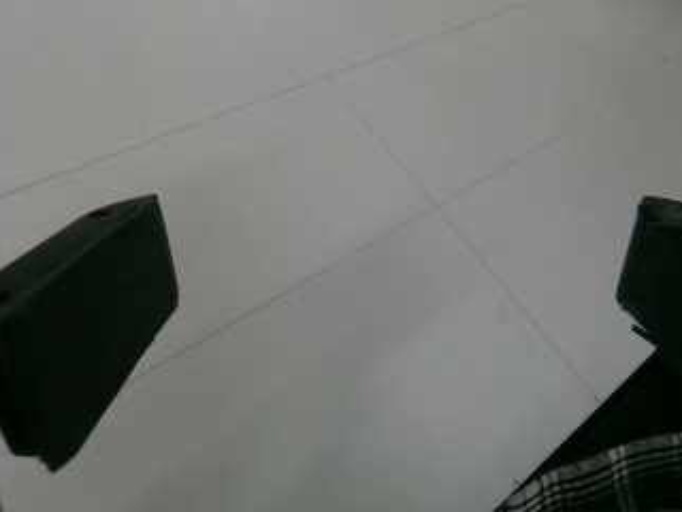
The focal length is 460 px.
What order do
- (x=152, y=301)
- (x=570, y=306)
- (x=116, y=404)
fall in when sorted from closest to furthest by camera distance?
(x=152, y=301)
(x=116, y=404)
(x=570, y=306)

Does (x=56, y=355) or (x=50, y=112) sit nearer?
(x=56, y=355)

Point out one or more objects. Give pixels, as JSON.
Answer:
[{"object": "plaid sleeve", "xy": [661, 476]}]

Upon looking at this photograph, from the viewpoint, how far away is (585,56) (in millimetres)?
283

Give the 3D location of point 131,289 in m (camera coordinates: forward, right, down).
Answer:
(0.079, -0.035, 0.005)

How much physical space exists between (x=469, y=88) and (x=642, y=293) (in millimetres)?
202

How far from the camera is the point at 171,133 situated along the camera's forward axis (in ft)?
0.701

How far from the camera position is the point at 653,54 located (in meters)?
0.295

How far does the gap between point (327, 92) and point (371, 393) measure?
15.1 centimetres

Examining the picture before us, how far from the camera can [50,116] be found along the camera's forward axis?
8.19 inches

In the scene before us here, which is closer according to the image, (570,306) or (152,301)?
(152,301)

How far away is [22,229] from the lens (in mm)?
182

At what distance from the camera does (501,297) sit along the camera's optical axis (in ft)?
0.649

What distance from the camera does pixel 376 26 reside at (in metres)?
0.267

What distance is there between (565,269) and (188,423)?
17.1 cm

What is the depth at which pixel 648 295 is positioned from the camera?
7.8 cm

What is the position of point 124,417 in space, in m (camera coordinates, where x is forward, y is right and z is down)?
(0.157, -0.072, 0.054)

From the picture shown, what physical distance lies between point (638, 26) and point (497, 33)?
11.3 cm
